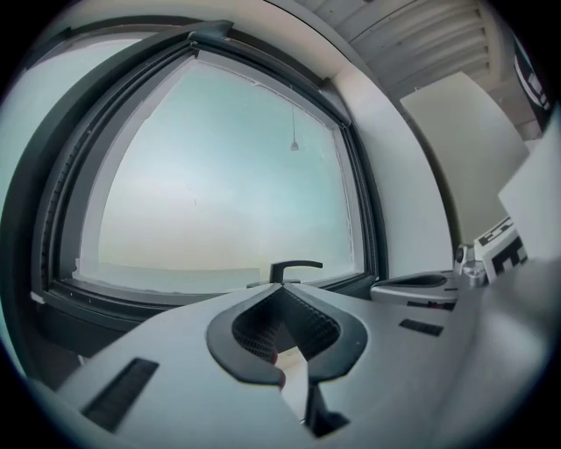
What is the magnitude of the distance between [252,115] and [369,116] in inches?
25.60

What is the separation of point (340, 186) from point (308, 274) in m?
0.40

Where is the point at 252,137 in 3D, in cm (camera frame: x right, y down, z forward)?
(-7.9, -22.9, 31.4)

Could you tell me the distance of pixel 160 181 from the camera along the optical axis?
18.2 cm

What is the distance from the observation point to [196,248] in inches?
7.91

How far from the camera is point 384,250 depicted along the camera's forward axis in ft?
1.41

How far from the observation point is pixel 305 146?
44.4 centimetres

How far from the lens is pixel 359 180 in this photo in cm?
50.8

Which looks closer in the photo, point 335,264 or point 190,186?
point 190,186

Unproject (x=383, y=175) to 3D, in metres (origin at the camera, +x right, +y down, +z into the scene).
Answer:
(0.452, -0.208, 0.485)

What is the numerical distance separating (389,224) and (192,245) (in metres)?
0.64

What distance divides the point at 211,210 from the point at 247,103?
37.0 centimetres

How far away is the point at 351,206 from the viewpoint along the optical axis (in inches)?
20.54

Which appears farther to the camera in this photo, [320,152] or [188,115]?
[320,152]

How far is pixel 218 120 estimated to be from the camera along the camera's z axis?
0.872ft

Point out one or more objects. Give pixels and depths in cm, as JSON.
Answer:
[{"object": "weight", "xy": [294, 146], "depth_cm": 40.4}]

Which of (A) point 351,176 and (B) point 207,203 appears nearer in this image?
(B) point 207,203

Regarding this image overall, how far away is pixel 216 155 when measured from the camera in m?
0.25
